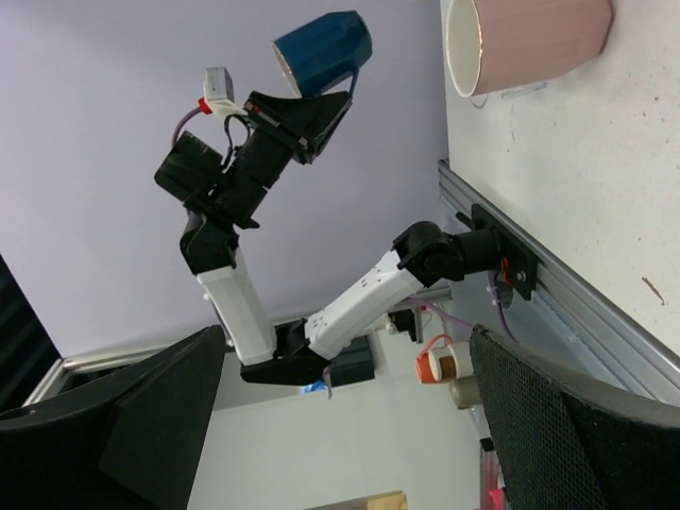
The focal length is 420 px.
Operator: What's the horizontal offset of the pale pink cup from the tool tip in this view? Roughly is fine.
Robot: right 0.12m
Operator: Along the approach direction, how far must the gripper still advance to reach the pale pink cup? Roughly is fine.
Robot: 0.24m
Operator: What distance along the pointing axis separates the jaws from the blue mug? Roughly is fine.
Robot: 0.41m
